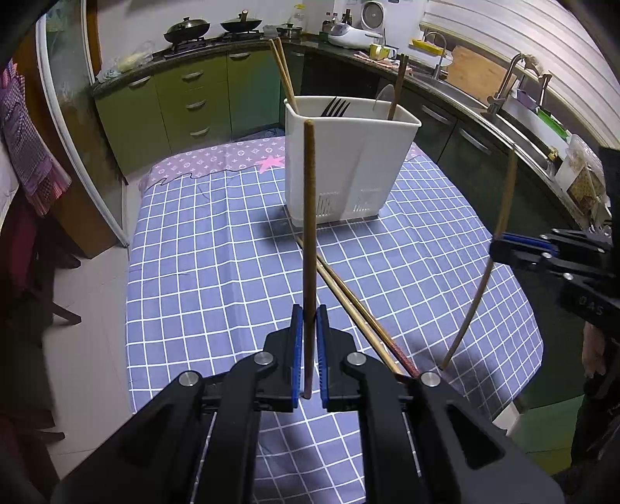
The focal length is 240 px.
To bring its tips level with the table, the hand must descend 12.1 centimeters.
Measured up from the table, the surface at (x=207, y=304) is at 0.0 centimeters.
